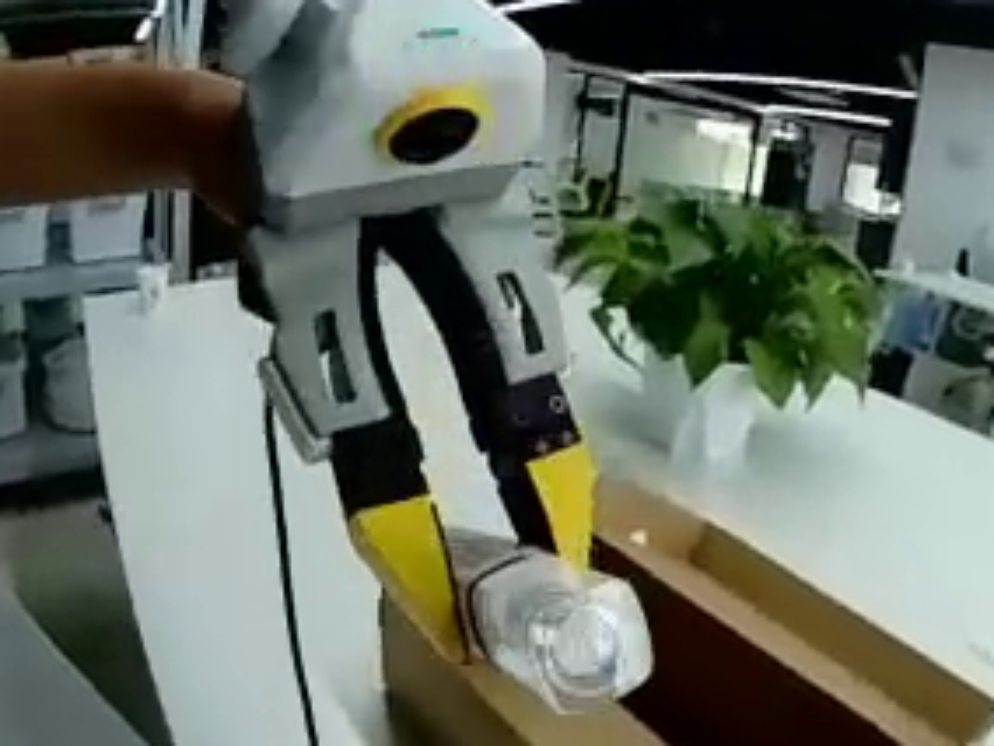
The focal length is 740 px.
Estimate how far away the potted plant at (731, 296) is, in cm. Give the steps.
Real size: about 25.4 cm
Endpoints: (673, 197), (790, 396)
Apparent size = sqrt((790 - 673)^2 + (396 - 197)^2) = 231 px
Depth = focal length * real size / apparent size = 740 * 25.4 / 231 = 81.4 cm
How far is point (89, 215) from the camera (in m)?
1.807
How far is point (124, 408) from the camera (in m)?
0.811
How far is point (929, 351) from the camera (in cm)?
410.2
